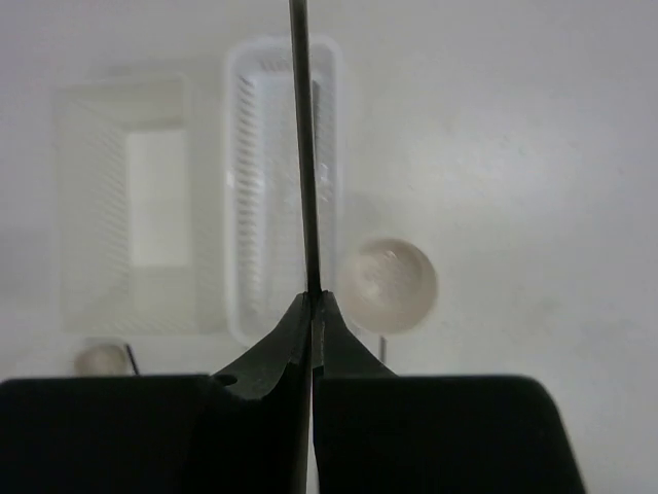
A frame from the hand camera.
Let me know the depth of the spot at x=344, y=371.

The depth is 78 mm.

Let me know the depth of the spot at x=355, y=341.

The depth is 96 mm.

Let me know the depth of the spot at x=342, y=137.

The depth is 343 mm.

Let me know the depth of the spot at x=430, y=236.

The depth is 373 mm.

